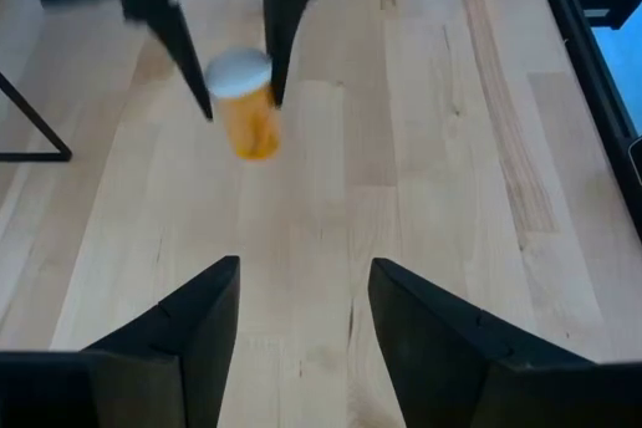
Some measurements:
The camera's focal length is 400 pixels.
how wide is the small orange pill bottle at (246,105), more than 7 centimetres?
no
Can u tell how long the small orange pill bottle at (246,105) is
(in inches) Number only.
2.8
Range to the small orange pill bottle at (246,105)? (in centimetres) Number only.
24.4
